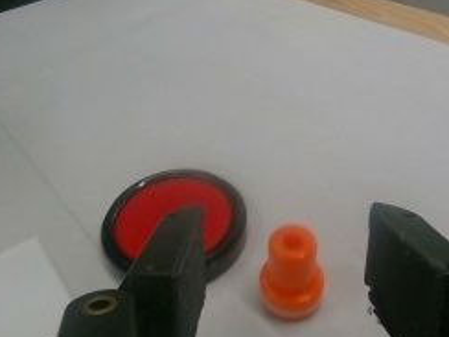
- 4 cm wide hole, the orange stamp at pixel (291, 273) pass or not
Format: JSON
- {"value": true}
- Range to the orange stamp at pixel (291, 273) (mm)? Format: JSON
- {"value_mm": 147}
